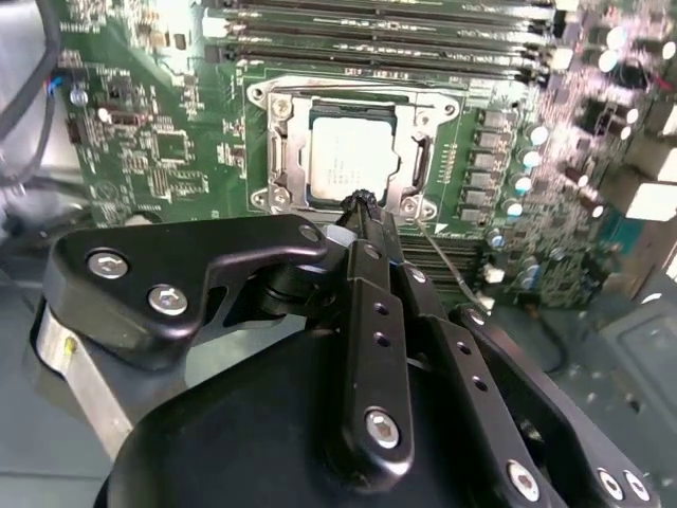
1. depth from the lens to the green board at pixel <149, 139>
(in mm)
216 millimetres, roughly.
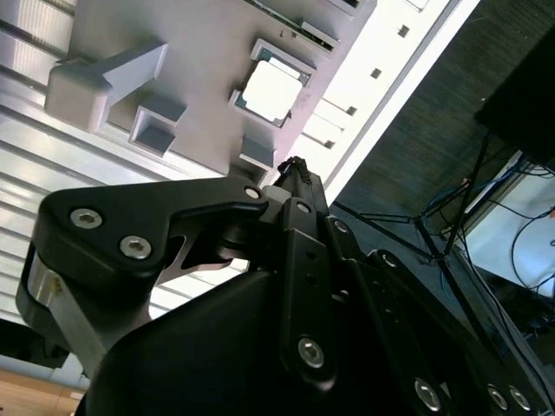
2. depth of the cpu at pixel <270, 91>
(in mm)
300 millimetres, roughly.
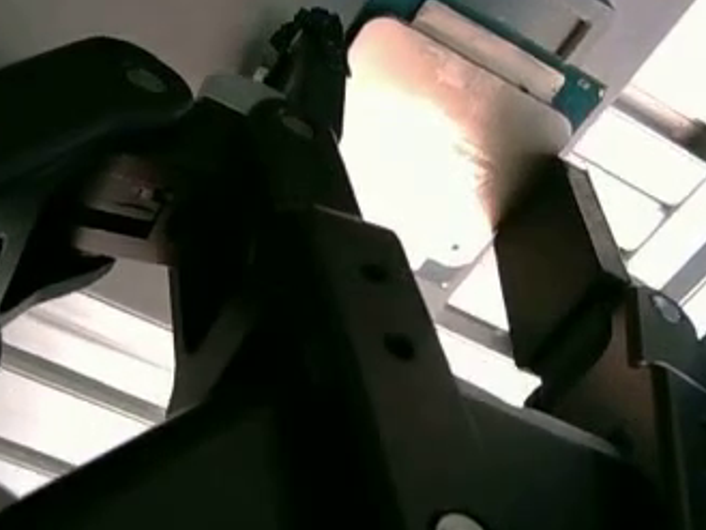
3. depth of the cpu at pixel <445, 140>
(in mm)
150 millimetres, roughly.
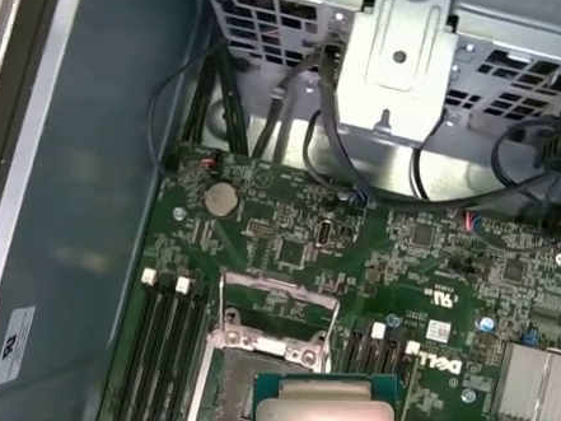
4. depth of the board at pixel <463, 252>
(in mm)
299 millimetres, roughly.
